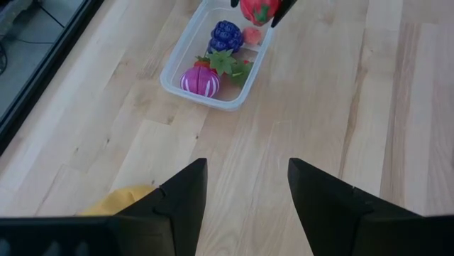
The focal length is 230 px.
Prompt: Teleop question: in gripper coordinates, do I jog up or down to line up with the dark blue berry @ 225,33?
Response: up

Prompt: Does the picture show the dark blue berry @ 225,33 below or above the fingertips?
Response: above

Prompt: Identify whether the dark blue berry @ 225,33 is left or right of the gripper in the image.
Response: left

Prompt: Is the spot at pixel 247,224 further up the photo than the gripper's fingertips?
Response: no

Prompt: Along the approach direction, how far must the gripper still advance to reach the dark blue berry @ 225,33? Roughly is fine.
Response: roughly 10 inches

